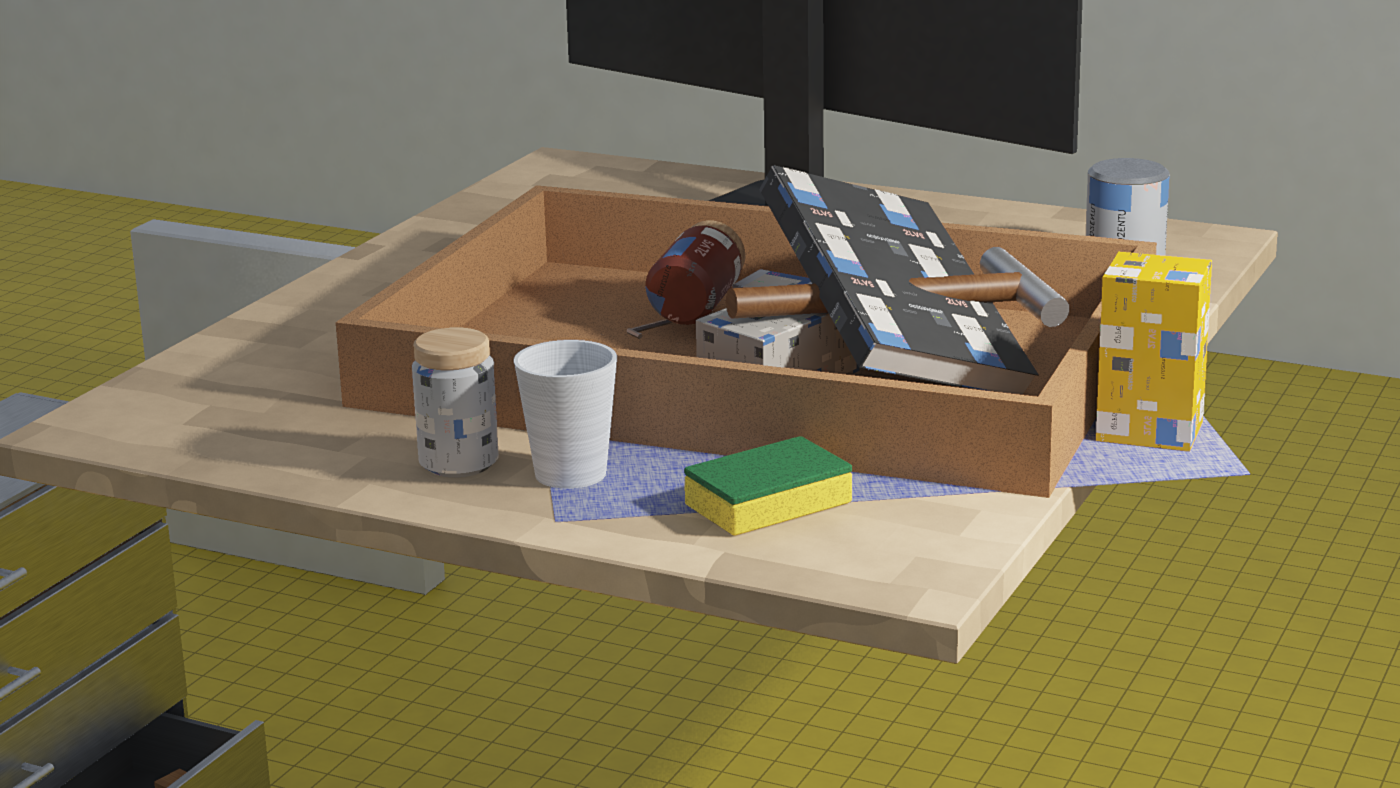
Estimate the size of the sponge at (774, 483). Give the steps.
Physical size ~ 12.3 cm
Opposite edges: (689, 506), (848, 464)
Apparent size = sqrt((848 - 689)**2 + (506 - 464)**2) = 164 px
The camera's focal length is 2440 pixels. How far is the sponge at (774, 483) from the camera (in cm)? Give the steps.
Distance from the camera = focal length * physical size / apparent size = 2440 * 12.3 / 164 = 183.0 cm
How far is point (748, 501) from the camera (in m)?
1.782
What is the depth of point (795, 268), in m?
2.274
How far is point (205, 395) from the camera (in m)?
2.070
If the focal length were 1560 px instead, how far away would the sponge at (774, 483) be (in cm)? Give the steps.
Distance from the camera = focal length * physical size / apparent size = 1560 * 12.3 / 164 = 117.0 cm
